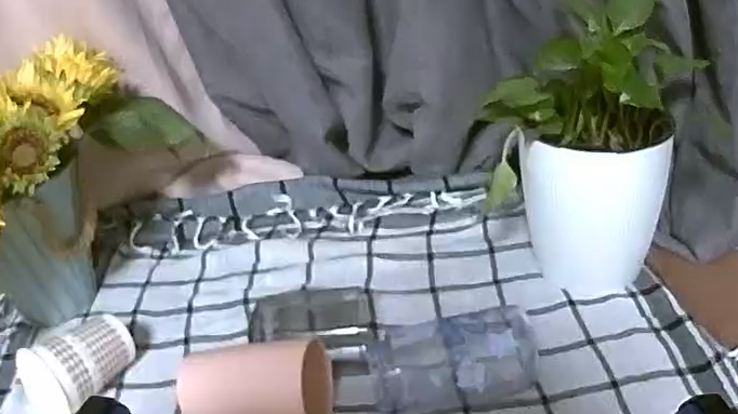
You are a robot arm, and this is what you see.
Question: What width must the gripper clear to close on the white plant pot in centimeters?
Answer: 12 cm.

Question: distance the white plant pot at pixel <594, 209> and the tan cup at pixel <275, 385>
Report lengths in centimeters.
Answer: 29 cm.

